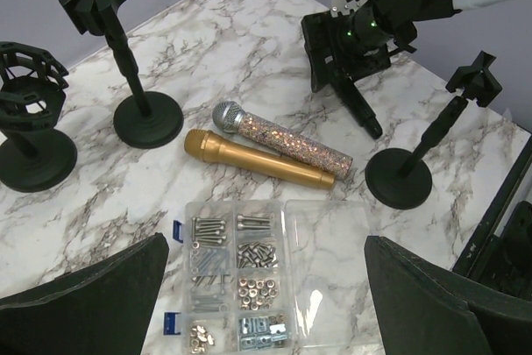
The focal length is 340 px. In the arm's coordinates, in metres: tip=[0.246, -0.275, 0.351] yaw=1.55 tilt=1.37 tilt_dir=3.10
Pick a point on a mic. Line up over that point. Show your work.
Mic: pixel (230, 118)
Where the gripper would land: (253, 337)
Error right in the picture ≈ -0.047 m
Error up in the picture ≈ 0.314 m
Picture right, in the arm's axes = (cos(yaw), sin(yaw)) = (cos(1.55), sin(1.55)) = (0.021, 1.000)
Picture up, in the arm's axes = (-sin(yaw), cos(yaw)) = (-1.000, 0.021)
Move = error right × picture right + error up × picture up = -0.047 × (0.021, 1.000) + 0.314 × (-1.000, 0.021) = (-0.315, -0.040) m
Target = tip + move = (0.246, -0.275) + (-0.315, -0.040) = (-0.069, -0.315) m
Distance to move = √((-0.315)² + (-0.040)²) = 0.318 m
Lined up before moving (within 0.02 m)? 0.318 ≥ 0.02, so no
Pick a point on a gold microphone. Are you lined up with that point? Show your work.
Gold microphone: pixel (205, 145)
Where the gripper would land: (253, 337)
Error right in the picture ≈ -0.080 m
Error up in the picture ≈ 0.260 m
Picture right, in the arm's axes = (cos(yaw), sin(yaw)) = (cos(1.55), sin(1.55)) = (0.021, 1.000)
Picture up, in the arm's axes = (-sin(yaw), cos(yaw)) = (-1.000, 0.021)
Move = error right × picture right + error up × picture up = -0.080 × (0.021, 1.000) + 0.260 × (-1.000, 0.021) = (-0.262, -0.075) m
Target = tip + move = (0.246, -0.275) + (-0.262, -0.075) = (-0.016, -0.350) m
Distance to move = √((-0.262)² + (-0.075)²) = 0.273 m
Lined up (within 0.02 m)? 0.273 ≥ 0.02, so no
